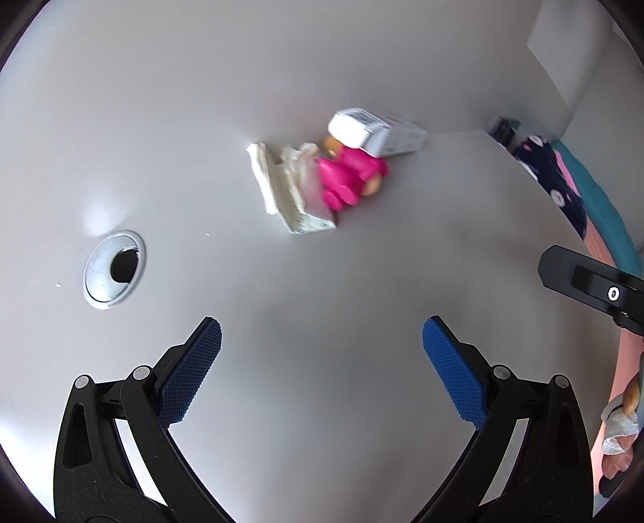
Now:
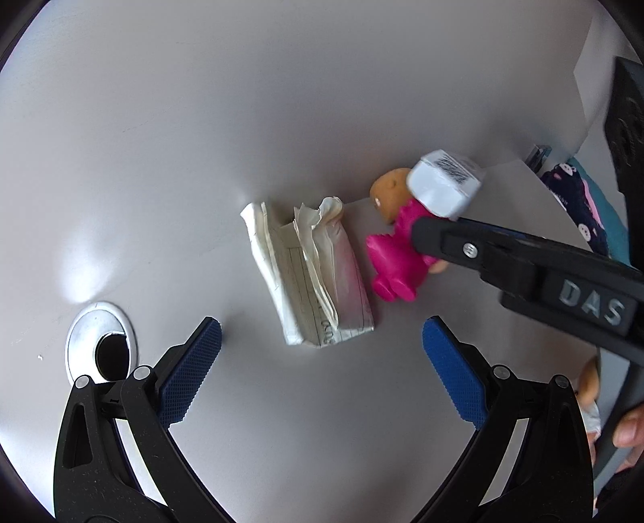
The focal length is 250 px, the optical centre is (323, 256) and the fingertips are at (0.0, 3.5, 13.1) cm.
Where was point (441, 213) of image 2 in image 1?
[352, 144]
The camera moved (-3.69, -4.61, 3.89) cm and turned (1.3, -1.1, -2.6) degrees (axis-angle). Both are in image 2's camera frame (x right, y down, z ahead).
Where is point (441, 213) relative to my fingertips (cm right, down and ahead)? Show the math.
Same point in image 1: (352, 144)
Lens distortion: too large to triangulate
Estimated depth ≈ 11.1 cm
Right of the camera ≈ 5.8 cm
Down from the camera ≈ -2.1 cm
From the fingertips = (right, down, depth) - fingertips = (5.8, -2.1, 11.1) - (0.0, 3.5, 13.1) = (5.8, -5.6, -2.0) cm
Between the fingers? no
